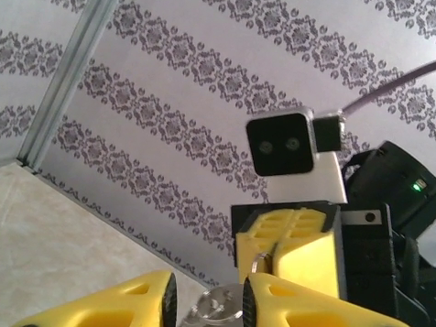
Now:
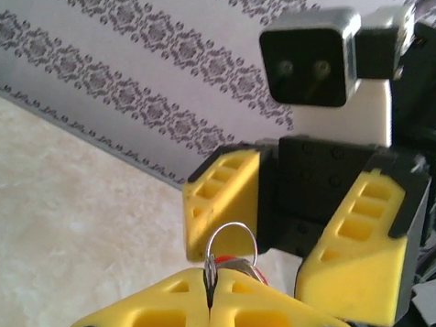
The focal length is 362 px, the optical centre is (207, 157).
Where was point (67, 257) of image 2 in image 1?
out of view
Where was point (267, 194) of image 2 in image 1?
hidden
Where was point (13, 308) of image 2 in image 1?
out of view
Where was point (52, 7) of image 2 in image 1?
[112, 120]
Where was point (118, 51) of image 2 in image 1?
[163, 158]
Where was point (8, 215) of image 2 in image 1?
[56, 298]
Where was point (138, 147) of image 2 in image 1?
[172, 245]
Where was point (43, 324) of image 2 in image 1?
out of view
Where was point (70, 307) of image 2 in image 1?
out of view
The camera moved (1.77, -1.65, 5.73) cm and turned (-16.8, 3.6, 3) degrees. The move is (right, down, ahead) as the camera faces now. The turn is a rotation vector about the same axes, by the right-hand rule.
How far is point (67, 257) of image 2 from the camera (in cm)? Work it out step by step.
Match in image 1: out of view, so can't triangulate
Estimated depth ≈ 42.0 cm
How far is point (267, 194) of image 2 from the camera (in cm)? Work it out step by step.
Match in image 1: hidden, so can't triangulate
Estimated depth ≈ 19.8 cm
